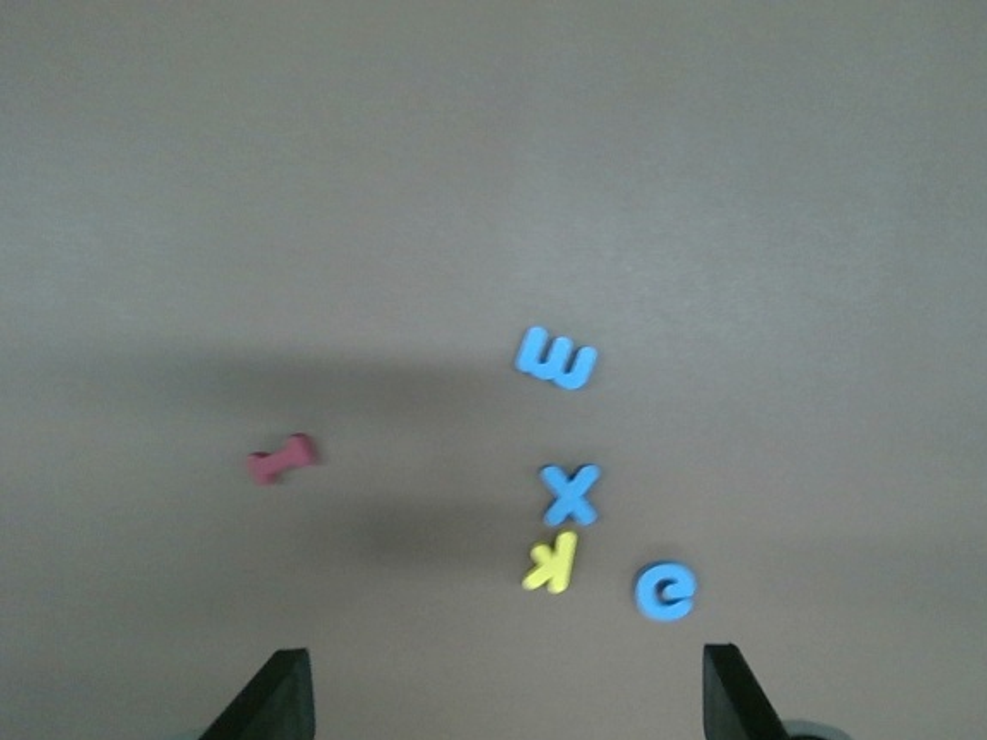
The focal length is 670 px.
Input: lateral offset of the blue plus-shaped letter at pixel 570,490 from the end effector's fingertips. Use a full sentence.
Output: To be in line with the blue plus-shaped letter at pixel 570,490, the fingertips should slide 0.9 inches to the right.
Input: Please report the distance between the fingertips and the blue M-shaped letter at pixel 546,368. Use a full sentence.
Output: The Euclidean distance from the gripper fingertips to the blue M-shaped letter at pixel 546,368 is 7.6 inches.
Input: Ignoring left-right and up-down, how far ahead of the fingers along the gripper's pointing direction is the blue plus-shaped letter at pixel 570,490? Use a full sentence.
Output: The approach depth from the fingertips to the blue plus-shaped letter at pixel 570,490 is about 7.3 inches.
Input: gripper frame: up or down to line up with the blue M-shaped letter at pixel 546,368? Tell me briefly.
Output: Move the gripper up.
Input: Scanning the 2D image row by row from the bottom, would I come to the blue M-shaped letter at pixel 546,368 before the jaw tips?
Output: No.
